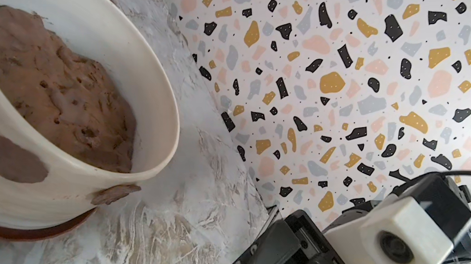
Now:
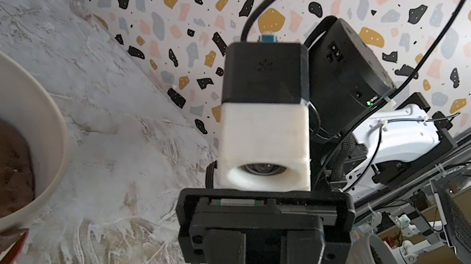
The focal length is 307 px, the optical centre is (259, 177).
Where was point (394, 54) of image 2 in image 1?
[434, 142]
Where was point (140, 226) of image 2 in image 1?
[181, 224]
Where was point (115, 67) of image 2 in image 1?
[189, 80]
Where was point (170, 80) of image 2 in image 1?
[227, 105]
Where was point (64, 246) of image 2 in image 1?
[122, 219]
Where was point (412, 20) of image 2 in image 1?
[456, 118]
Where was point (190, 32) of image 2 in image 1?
[258, 70]
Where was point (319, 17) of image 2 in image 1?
[374, 91]
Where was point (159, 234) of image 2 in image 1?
[194, 237]
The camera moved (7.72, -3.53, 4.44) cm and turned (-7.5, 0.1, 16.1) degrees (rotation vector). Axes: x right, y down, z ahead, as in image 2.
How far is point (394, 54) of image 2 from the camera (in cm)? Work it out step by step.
Same point in image 1: (434, 142)
Lens distortion: small, but non-square pixels can throw off triangulation
Estimated depth ≈ 73.1 cm
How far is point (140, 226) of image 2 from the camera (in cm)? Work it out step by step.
Same point in image 1: (181, 224)
Lens distortion: small
With the camera's turn undone = (181, 224) rotated by (7.5, -0.1, -16.1) degrees = (192, 203)
Disparity in x = 192 - 140 = 52 px
Pixels from centre = 192 - 259 = -67 px
Depth = (focal length × move right - pixels from centre × move ahead) / disparity = (307 × 7.72 - (-67) × 4.44) / 52 = (2370.04 - (-297.48)) / 52 = 2667.52 / 52 = 51.3 cm
